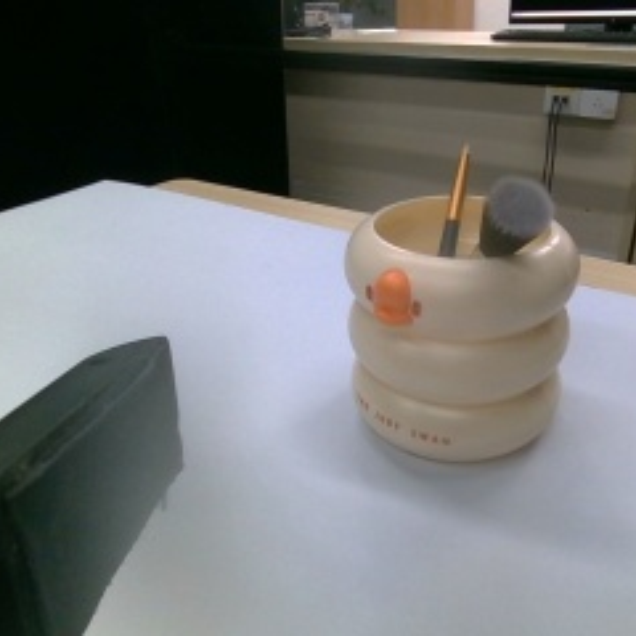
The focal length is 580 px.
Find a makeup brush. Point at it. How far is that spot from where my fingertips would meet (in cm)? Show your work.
Where the fingertips would meet: pixel (449, 349), depth ≈ 11.2 cm
Makeup brush: pixel (520, 202), depth ≈ 20.2 cm
Ahead = object depth - fingertip depth = 20.2 - 11.2 = 9.0 cm
Right of the fingertips ≈ 3.2 cm
Down from the fingertips ≈ -4.6 cm
Total distance = sqrt(ahead^2 + right^2 + down^2) = sqrt(9.0^2 + 3.2^2 + (-4.6)^2) = 10.6 cm
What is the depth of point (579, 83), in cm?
102.2
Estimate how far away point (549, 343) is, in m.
0.241
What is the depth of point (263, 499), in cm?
24.4
